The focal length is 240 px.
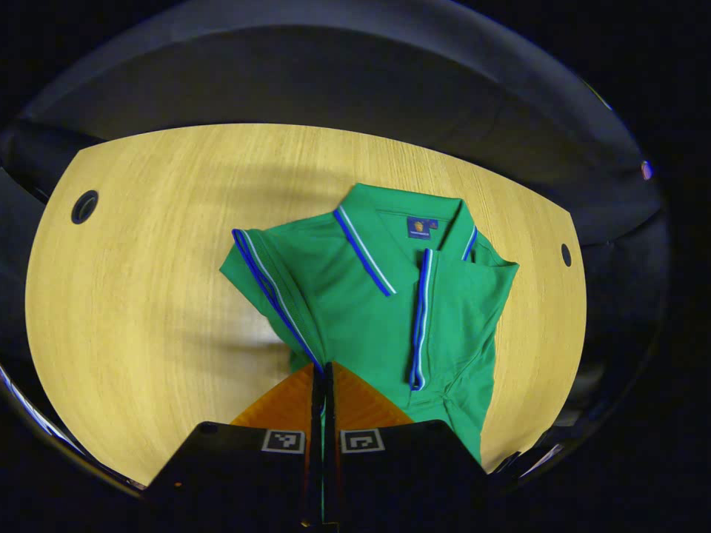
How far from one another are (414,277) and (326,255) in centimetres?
8.7

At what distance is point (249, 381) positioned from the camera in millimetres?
167

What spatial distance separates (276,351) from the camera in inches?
7.13

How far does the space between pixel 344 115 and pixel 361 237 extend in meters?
0.187

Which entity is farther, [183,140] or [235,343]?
[183,140]

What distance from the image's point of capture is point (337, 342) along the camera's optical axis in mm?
195

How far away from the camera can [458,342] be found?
0.222 metres

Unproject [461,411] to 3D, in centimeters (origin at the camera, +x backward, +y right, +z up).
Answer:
(-19.9, 12.7, -18.2)

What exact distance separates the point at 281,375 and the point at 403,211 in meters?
0.220

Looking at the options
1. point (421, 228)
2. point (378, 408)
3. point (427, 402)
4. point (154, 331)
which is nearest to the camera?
point (378, 408)

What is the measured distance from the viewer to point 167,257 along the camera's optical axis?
0.571 feet

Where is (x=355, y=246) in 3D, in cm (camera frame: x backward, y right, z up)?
(-22.0, 0.1, 2.1)

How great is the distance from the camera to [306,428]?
69mm

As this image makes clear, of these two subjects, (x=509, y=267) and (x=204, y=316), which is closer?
(x=204, y=316)

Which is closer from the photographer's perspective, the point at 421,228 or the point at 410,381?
the point at 410,381

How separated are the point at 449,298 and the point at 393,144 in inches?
9.29

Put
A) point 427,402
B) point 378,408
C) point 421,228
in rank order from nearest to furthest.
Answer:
point 378,408 → point 427,402 → point 421,228

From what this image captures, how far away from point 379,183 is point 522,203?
28.8 centimetres

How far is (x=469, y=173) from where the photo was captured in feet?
1.019

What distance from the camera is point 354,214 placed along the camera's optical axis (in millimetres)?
225

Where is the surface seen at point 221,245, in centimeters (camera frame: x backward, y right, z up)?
(-19.3, -12.3, 2.3)

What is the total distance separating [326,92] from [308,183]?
5.25 inches

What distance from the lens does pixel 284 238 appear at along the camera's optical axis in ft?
0.678
